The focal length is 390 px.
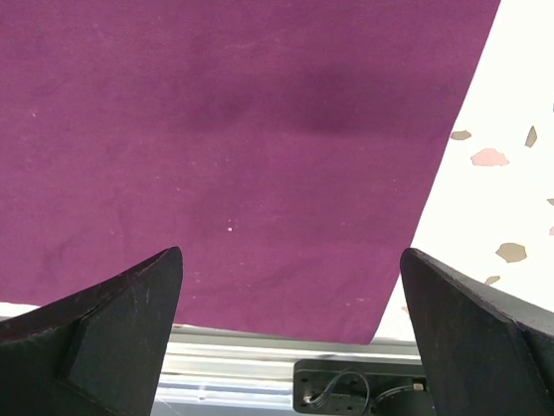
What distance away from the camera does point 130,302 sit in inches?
4.11

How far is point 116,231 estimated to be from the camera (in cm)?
24.7

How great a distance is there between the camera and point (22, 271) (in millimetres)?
277

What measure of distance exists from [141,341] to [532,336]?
0.096 m

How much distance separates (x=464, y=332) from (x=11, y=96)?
0.228 metres

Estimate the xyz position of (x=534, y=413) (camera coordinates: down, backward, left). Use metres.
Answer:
(0.036, -0.066, -0.045)

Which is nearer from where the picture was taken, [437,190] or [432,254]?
[437,190]

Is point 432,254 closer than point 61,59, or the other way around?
point 61,59

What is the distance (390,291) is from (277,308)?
0.256 ft

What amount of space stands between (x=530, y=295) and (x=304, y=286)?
0.151m

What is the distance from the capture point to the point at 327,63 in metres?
0.177

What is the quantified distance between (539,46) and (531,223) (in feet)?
0.334

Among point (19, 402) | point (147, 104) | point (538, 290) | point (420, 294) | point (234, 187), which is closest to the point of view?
point (19, 402)

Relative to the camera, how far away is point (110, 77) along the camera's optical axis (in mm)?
191

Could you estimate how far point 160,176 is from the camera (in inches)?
8.69

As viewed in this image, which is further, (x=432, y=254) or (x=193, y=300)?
(x=193, y=300)

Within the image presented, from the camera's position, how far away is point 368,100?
0.605 ft

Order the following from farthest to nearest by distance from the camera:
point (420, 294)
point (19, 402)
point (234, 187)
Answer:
point (234, 187)
point (420, 294)
point (19, 402)

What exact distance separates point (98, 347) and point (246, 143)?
13.5 cm

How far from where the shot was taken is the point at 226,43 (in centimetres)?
17.6

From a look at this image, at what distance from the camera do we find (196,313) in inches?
11.25

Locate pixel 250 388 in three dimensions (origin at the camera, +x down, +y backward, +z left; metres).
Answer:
(0.157, -0.340, 0.023)

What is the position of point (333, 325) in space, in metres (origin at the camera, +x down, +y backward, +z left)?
(0.085, -0.280, -0.041)
